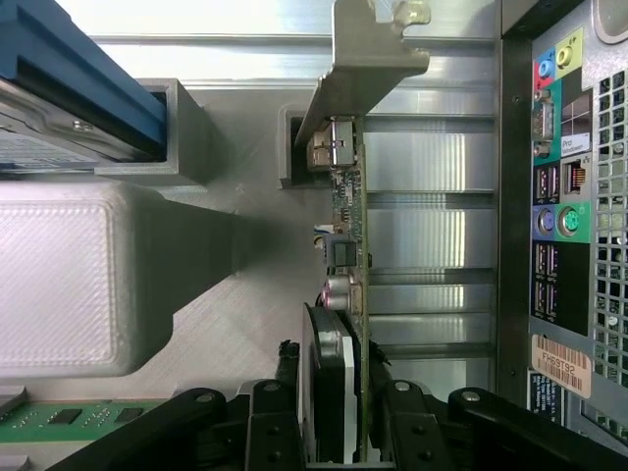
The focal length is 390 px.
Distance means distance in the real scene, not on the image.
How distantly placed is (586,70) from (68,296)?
0.19m

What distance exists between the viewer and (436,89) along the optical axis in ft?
0.65

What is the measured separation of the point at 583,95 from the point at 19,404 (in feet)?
0.94

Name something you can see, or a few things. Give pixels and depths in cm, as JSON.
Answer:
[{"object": "graphics card", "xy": [358, 245], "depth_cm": 11.9}, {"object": "tray", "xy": [59, 286], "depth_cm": 5.2}]

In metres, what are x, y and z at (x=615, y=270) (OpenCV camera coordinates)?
(0.108, 0.011, 0.136)

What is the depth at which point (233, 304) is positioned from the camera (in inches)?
7.66

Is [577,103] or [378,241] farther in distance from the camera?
[378,241]

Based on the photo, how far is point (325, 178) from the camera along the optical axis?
0.19 metres

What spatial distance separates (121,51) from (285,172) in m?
0.12

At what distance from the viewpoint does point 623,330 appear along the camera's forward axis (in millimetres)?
133

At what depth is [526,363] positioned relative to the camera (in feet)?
0.62

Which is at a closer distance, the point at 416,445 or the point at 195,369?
the point at 416,445

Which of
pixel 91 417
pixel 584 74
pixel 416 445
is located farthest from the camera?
pixel 91 417

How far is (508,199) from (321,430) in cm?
13.7

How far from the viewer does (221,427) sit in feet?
0.30

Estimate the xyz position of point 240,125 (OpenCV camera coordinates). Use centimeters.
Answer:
(-3.6, -5.7, 19.1)

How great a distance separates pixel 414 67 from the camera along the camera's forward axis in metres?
0.07

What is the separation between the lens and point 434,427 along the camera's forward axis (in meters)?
0.08
